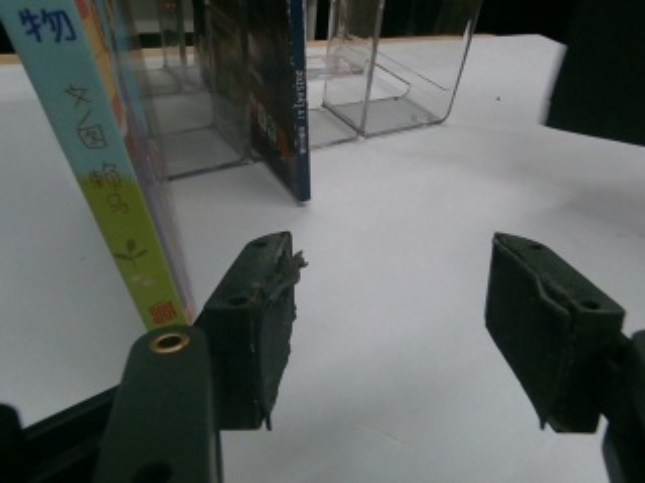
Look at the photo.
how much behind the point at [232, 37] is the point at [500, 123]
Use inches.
4.4 in
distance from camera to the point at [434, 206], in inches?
9.3 in
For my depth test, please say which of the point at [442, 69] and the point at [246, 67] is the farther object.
The point at [442, 69]
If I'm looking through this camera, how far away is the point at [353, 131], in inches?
11.3 in
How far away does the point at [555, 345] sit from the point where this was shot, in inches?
2.8 in
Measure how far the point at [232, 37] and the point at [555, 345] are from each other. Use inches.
8.3 in
